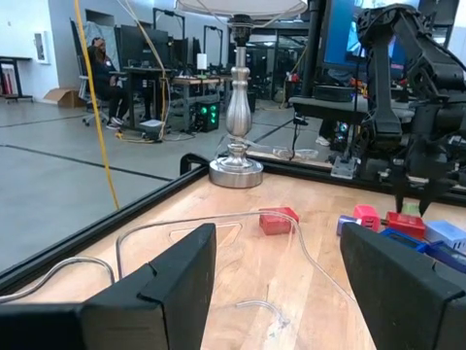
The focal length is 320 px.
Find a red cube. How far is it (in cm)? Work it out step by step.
Position in the image: (408, 224)
Edge pixels: (386, 220), (425, 230)
Apparent size = √((425 - 386)² + (230 - 220)²) = 40 px
Real size ≈ 6.0 cm
Distance from the camera = focal length · real size / apparent size = 320 · 6.0 / 40 = 48.0 cm
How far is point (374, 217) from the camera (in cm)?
49.6
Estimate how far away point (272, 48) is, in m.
5.799
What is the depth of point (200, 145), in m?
4.236
